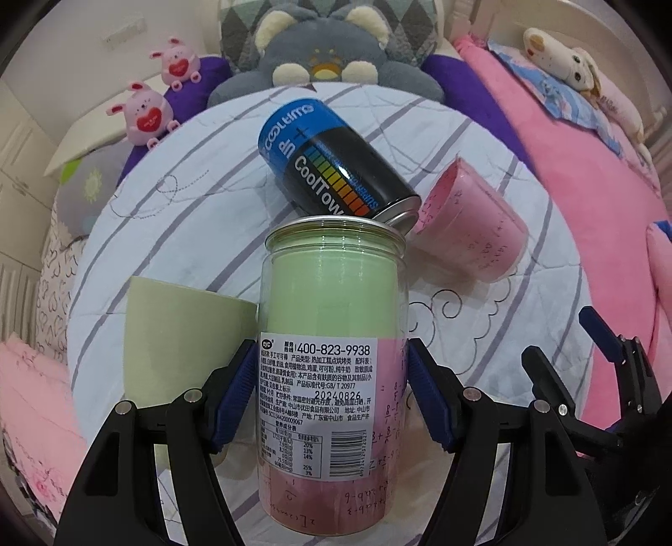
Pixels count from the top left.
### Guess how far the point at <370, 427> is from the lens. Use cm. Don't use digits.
Eight centimetres

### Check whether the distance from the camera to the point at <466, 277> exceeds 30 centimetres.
No

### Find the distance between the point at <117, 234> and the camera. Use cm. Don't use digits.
Nineteen centimetres

